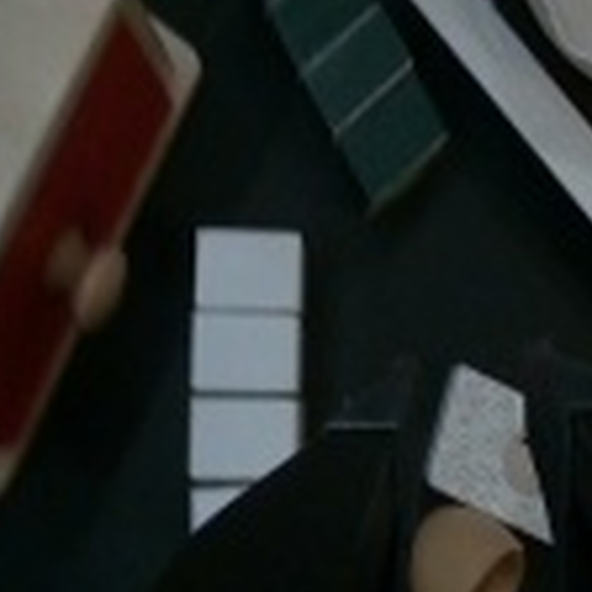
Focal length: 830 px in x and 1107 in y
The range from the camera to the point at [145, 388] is 33.3 centimeters.
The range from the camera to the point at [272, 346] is 29.3 centimeters.
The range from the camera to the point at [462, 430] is 31.4 centimeters.
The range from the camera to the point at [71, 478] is 33.4 centimeters.
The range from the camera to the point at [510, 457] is 31.2 centimeters.
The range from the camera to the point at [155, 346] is 33.4 centimeters.
